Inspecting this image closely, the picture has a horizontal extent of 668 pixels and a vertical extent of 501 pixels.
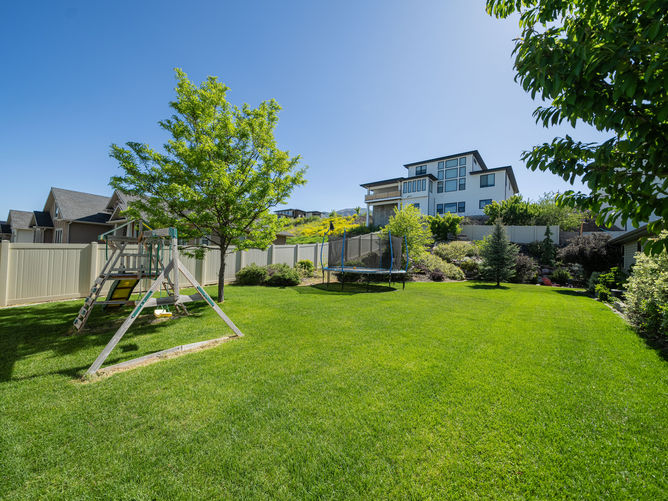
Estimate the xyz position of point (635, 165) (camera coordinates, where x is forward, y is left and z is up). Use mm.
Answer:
(1973, -2183, 616)

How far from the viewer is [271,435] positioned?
248cm

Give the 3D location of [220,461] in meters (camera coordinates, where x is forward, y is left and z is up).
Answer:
(2.18, 0.87, -1.63)

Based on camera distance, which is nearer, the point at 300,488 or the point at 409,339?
the point at 300,488

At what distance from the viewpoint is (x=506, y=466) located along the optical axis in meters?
2.09

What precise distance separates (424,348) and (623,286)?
10322mm

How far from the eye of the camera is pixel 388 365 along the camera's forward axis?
399 centimetres

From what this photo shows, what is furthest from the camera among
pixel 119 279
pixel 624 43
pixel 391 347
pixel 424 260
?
pixel 424 260

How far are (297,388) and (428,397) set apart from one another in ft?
4.91

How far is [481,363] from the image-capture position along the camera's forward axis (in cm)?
404

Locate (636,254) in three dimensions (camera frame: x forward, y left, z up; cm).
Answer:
(699, -776, -9)

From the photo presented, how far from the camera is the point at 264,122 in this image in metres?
8.06

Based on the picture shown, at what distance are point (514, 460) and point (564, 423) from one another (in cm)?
90

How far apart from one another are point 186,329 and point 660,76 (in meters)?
6.86

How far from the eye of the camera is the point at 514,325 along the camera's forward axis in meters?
6.19

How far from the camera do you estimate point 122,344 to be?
15.9 feet

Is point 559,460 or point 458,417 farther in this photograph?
point 458,417

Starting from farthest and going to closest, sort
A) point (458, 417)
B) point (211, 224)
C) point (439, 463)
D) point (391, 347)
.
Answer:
point (211, 224), point (391, 347), point (458, 417), point (439, 463)

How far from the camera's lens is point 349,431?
252 cm

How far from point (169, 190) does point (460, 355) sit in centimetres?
721

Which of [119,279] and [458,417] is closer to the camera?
[458,417]

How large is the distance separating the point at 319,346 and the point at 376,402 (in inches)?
74.1

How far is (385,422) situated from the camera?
8.64 feet
